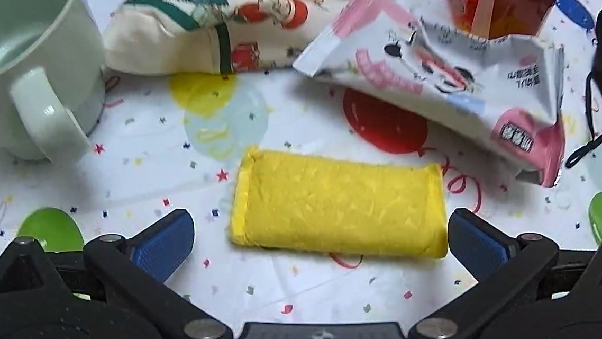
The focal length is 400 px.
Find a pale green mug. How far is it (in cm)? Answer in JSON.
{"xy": [33, 31], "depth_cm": 17.2}
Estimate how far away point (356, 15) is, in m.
0.198
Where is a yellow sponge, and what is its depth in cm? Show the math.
Location: (291, 201)
Opposite edges: (337, 252), (345, 161)
Span in pixels = √((345 - 337)² + (252 - 161)²) = 91 px
Real span ≈ 3.7 cm
Distance = focal length · real span / span in pixels = 400 · 3.7 / 91 = 16.3 cm
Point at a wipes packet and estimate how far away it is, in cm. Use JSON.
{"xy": [497, 93], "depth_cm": 17.7}
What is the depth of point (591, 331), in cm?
4.7
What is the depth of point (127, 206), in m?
0.159
